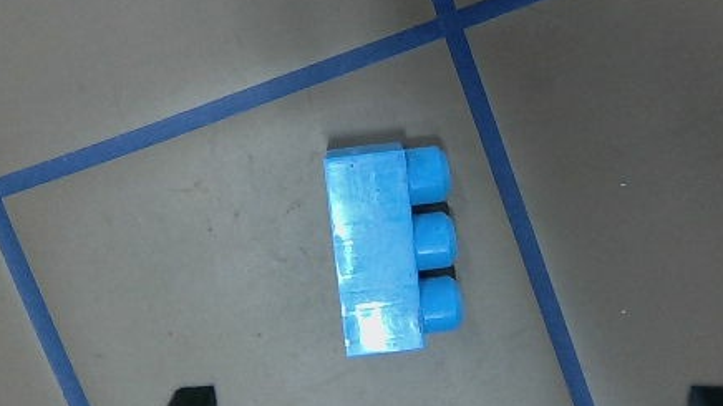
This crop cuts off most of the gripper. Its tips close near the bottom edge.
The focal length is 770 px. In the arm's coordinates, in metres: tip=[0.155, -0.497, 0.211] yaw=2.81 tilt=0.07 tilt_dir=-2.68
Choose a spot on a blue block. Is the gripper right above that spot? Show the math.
Blue block: pixel (383, 244)
Going straight down, the gripper lands at: (408, 222)
Offset right in the image: about -0.011 m
Offset up in the image: about -0.010 m
Image right, in the arm's axes = (cos(yaw), sin(yaw)) = (cos(2.81), sin(2.81)) = (-0.946, 0.326)
Image up, in the arm's axes = (-sin(yaw), cos(yaw)) = (-0.326, -0.946)
Move = offset right * image right + offset up * image up = -0.011 * (-0.946, 0.326) + (-0.010) * (-0.326, -0.946) = (0.014, 0.006) m
Target = tip + move = (0.155, -0.497) + (0.014, 0.006) = (0.169, -0.491) m
Distance to move = sqrt(0.014^2 + 0.006^2) = 0.015 m
Lined up (within 0.02 m)? 0.015 < 0.02, so yes
